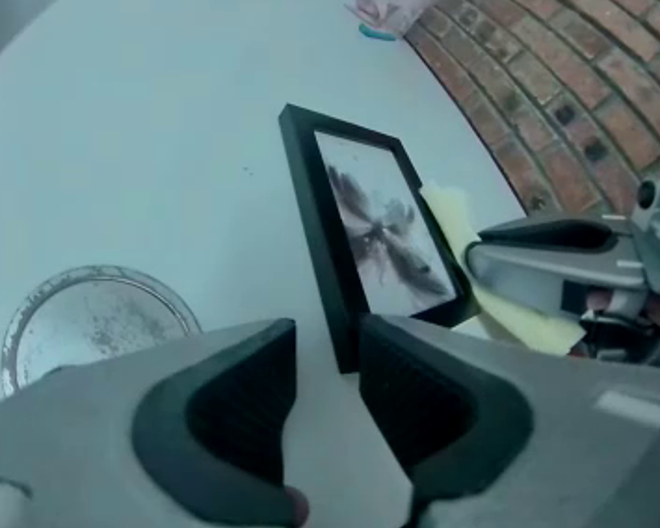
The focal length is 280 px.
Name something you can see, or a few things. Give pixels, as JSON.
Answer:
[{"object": "round glass dish", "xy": [97, 322]}]

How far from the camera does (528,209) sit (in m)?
0.404

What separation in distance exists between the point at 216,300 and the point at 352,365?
61mm

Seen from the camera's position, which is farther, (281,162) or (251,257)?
(281,162)

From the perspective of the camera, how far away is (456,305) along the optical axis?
169 millimetres

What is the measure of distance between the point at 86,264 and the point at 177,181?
0.051 m

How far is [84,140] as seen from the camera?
0.285ft

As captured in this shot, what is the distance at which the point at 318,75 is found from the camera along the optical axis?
0.712 ft

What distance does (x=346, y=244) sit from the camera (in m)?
0.137

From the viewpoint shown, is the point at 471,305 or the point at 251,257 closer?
the point at 251,257

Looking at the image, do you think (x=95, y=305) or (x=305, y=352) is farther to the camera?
(x=305, y=352)

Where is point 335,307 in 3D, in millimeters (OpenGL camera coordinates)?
(2, -19, -125)

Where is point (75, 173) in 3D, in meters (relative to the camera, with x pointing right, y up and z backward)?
(-0.099, 0.028, -0.083)

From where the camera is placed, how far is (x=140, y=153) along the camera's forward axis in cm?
10.2

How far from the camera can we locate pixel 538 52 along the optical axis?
337 mm

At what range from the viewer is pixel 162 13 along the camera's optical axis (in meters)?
0.133

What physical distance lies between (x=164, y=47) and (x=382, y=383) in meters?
0.219

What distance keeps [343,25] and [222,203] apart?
420 millimetres
